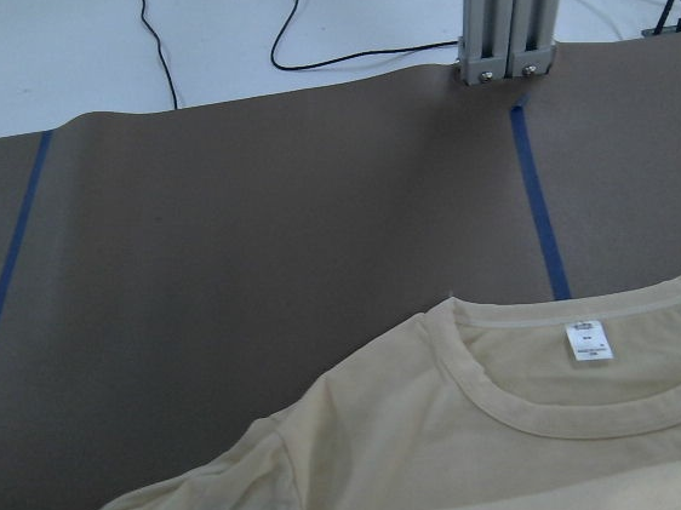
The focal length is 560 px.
The horizontal direction the label must move in the image to reach the T-shirt located at (464, 427) is left.
In image terms, the vertical direction the T-shirt located at (464, 427) must move to reach the label is up.
